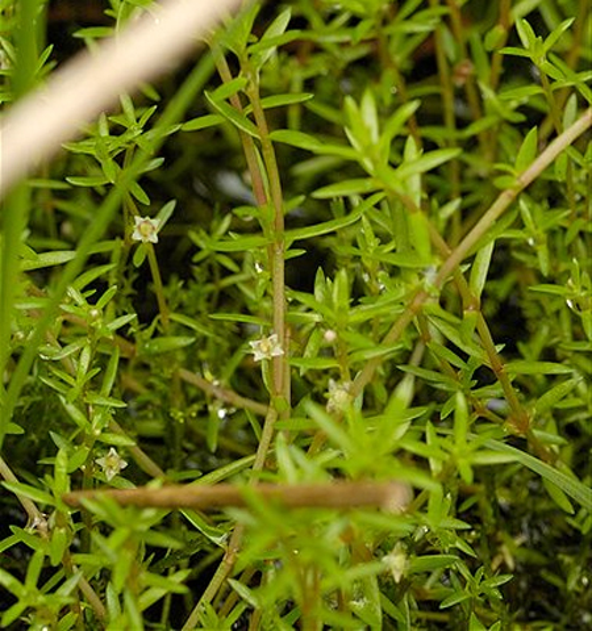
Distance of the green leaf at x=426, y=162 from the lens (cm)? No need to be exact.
20 centimetres.

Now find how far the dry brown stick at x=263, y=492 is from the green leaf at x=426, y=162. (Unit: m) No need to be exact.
0.04 metres.

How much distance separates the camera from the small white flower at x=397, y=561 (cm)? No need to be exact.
21 centimetres.

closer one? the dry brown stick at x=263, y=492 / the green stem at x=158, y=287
The dry brown stick.

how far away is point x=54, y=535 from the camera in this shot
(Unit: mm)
214 millimetres.

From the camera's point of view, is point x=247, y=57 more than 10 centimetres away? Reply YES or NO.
YES.

